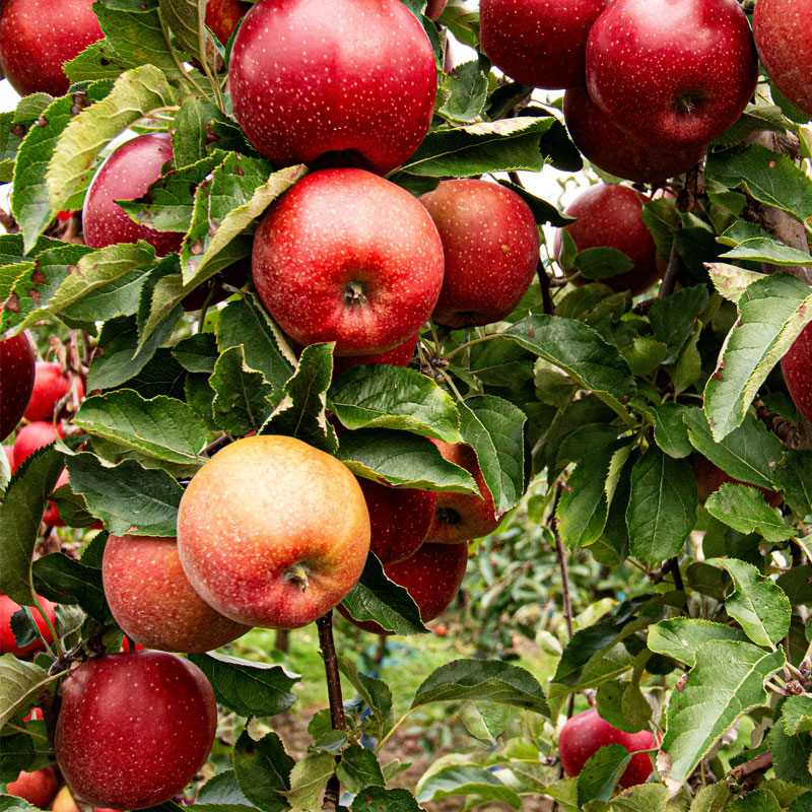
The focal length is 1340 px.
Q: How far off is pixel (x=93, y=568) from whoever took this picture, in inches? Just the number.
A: 24.9
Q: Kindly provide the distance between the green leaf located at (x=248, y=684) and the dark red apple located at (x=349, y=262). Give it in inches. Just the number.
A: 9.5
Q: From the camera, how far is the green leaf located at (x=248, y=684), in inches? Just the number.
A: 26.2
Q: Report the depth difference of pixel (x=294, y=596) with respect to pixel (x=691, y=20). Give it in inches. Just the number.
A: -4.4
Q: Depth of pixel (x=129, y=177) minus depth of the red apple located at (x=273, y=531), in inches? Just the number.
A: 3.7
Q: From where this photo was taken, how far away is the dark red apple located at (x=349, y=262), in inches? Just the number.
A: 21.1
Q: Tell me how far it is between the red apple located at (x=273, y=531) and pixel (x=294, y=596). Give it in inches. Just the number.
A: 1.1
